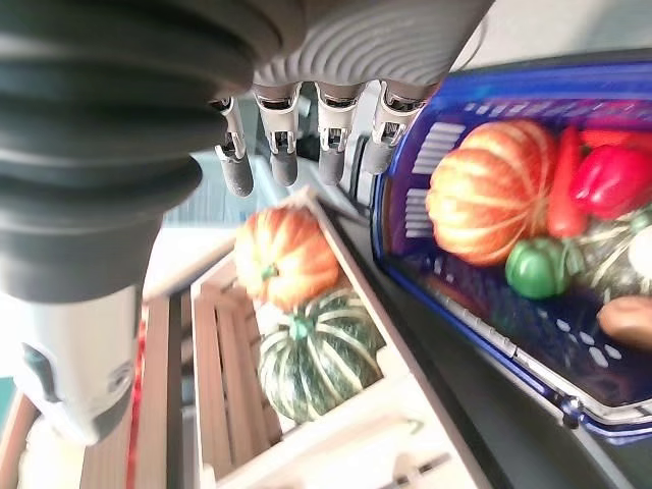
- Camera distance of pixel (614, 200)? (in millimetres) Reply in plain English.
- Depth: 388 millimetres.
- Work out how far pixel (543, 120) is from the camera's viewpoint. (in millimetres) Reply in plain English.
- Around 472 millimetres.
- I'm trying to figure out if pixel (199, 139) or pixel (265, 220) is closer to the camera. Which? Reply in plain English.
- The nearer one is pixel (199, 139).
